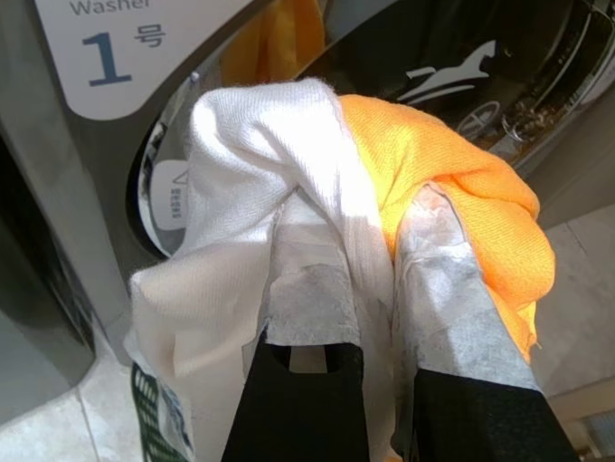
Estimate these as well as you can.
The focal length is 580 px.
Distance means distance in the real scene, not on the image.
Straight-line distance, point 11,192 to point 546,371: 96.6 cm.
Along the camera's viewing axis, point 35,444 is 91.0 cm out.
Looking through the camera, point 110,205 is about 43.5 cm away.
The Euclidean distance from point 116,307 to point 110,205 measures 22.6 cm.
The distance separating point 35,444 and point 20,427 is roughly 3.8 cm.
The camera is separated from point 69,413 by 93.6 cm.
